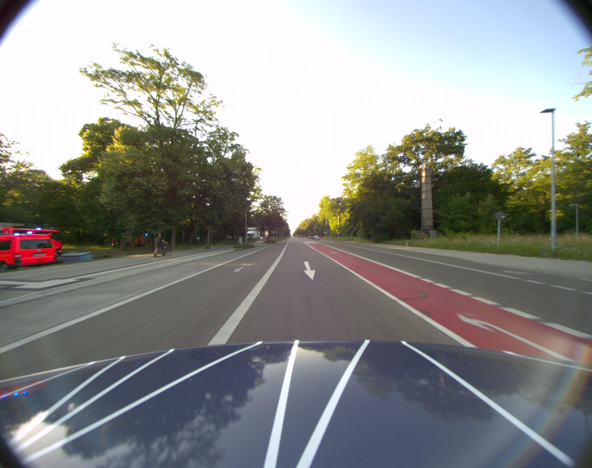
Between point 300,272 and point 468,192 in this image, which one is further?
point 468,192

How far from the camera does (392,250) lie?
2161 centimetres

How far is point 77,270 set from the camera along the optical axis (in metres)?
10.3

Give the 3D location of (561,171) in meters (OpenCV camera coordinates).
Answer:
(53.05, -12.96, 41.76)

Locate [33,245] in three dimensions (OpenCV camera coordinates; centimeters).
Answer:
(-1516, 55, 1197)

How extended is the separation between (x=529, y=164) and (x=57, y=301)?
73.7 meters

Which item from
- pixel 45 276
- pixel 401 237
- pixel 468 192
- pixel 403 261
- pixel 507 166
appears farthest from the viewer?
pixel 507 166

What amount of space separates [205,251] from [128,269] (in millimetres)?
11633

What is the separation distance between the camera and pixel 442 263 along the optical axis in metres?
12.2

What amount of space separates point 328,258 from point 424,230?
74.1 feet

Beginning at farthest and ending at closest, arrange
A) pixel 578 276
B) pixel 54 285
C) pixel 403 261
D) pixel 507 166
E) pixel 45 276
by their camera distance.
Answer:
pixel 507 166 > pixel 403 261 > pixel 45 276 > pixel 578 276 > pixel 54 285

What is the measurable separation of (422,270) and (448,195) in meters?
26.3

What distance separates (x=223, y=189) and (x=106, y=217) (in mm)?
18631

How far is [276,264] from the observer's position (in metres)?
12.2

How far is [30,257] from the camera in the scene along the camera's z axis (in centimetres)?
1178

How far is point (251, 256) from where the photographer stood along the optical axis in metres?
17.1

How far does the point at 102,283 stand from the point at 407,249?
23.5m

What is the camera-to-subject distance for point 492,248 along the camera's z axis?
15598 millimetres

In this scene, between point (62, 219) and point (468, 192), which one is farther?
point (62, 219)

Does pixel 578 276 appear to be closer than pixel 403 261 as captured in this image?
Yes

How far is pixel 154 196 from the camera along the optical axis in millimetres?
20784

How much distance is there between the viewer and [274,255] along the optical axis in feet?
59.2

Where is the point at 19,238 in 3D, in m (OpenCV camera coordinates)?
(-15.48, 0.15, 11.59)
